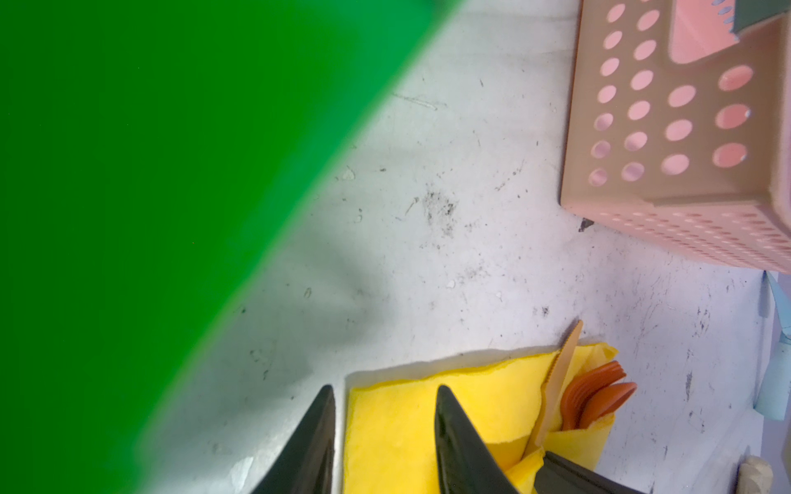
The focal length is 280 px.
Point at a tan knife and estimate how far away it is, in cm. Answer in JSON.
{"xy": [553, 385], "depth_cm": 17.2}
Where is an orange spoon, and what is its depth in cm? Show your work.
Pixel: (605, 402)
Edges: (580, 417), (635, 383)
Span in pixels = sqrt((635 - 580)^2 + (417 - 383)^2) = 65 px
True span ≈ 4.4 cm
Distance = focal length * true span / span in pixels = 280 * 4.4 / 65 = 19.0 cm
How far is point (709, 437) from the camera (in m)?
0.317
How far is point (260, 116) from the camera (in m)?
0.096
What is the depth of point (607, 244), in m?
0.204
